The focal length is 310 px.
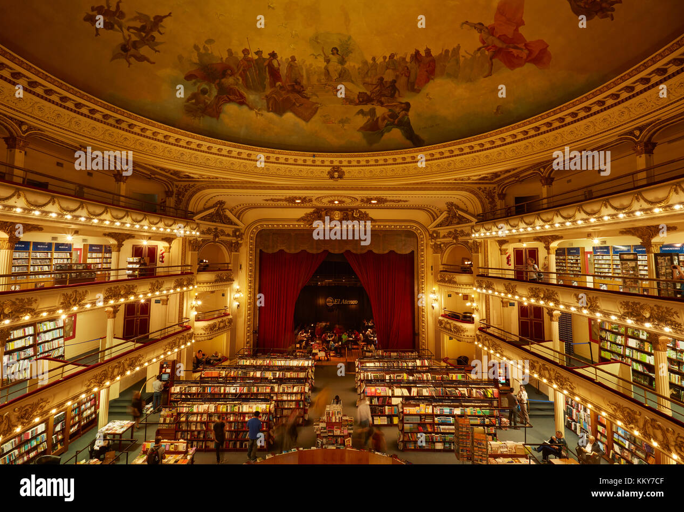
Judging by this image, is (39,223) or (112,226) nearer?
(39,223)

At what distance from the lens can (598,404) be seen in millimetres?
6952

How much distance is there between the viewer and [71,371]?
7.95 m

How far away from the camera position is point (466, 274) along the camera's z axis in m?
13.4

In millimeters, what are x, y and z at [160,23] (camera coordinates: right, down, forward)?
(-4913, -6285, 8382)

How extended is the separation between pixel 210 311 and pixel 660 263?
50.0 feet

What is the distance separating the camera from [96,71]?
8404 millimetres

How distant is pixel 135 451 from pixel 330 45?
1280 centimetres

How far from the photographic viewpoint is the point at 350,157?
11.8 m

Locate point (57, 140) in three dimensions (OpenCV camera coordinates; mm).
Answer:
(-7870, -3193, 8567)

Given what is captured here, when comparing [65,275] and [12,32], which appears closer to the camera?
[12,32]

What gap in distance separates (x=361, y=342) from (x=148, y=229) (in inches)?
472

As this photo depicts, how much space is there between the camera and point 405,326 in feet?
54.2

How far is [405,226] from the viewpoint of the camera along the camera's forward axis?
16049mm

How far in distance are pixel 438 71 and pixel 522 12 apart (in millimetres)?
2482

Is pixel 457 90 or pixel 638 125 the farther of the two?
pixel 457 90

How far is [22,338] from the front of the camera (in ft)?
29.5

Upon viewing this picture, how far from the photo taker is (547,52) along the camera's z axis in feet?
27.3

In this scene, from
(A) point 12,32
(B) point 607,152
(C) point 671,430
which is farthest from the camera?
(B) point 607,152

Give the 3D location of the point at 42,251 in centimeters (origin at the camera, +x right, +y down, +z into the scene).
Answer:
(-987, -15, 1022)

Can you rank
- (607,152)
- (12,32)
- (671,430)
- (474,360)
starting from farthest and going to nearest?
1. (474,360)
2. (607,152)
3. (12,32)
4. (671,430)

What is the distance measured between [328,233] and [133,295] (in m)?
9.01

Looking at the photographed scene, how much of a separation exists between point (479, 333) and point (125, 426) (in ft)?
40.1
